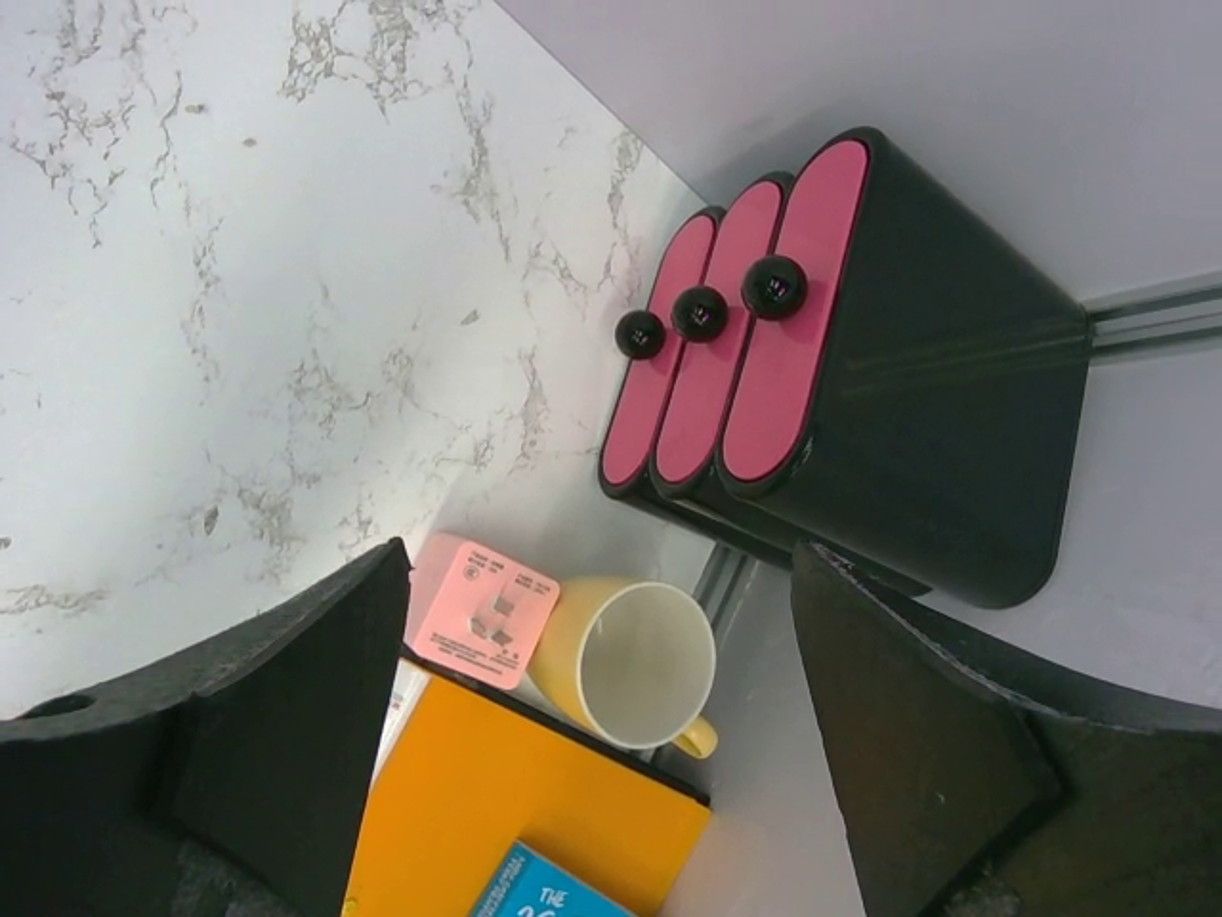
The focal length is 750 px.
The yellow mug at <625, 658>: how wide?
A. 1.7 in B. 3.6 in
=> B.
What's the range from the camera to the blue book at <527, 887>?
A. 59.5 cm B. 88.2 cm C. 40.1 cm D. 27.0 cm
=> C.
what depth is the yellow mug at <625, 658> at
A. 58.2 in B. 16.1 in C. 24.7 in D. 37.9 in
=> B.
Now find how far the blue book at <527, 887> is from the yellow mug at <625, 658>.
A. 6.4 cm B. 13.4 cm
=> B.
